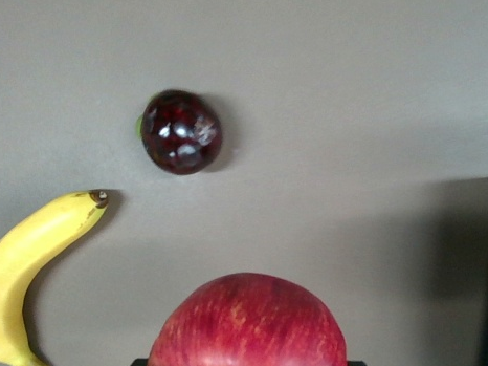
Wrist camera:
### Would the dark maroon round fruit at (179,128) make it through a 5 in-wide passage? Reply YES or NO.
YES

### What distance is the dark maroon round fruit at (179,128) from the camera at, in inches? Number only.
11.1

### How far away does the banana sit from the point where this was shot, in inches? Number only.
13.0

